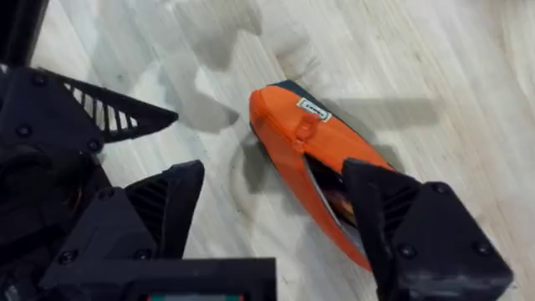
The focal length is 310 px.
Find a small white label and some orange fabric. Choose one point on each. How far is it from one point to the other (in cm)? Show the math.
Small white label: at (305, 104), depth ≈ 33.7 cm
Orange fabric: at (294, 134), depth ≈ 28.7 cm
Gap across the image ≈ 3.9 cm
Depth gap = 33.7 - 28.7 = 5.0 cm
Straight-line distance = √(gap across the image² + depth gap²) = √(3.9² + 5.0²) = 6.3 cm
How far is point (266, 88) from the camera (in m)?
0.338
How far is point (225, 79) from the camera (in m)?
0.391
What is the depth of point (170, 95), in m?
0.405
